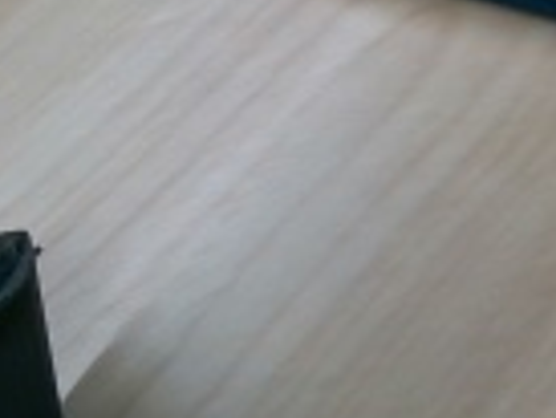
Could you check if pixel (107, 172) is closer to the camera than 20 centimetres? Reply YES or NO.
YES
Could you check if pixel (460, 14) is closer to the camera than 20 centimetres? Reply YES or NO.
YES
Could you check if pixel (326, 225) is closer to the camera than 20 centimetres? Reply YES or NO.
YES
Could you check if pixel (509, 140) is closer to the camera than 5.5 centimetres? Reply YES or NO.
NO
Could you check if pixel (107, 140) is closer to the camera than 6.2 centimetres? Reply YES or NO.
NO
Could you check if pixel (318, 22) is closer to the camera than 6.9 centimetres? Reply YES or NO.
NO
